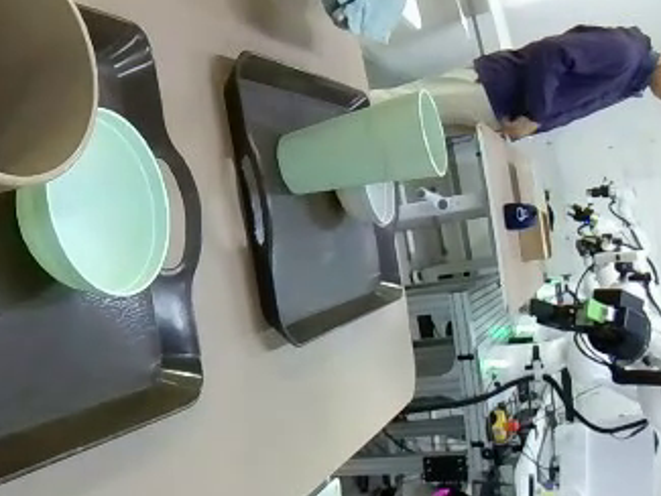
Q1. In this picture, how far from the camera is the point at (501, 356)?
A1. 2.52m

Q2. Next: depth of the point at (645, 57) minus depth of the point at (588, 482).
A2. 0.36m

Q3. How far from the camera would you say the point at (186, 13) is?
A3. 0.64m

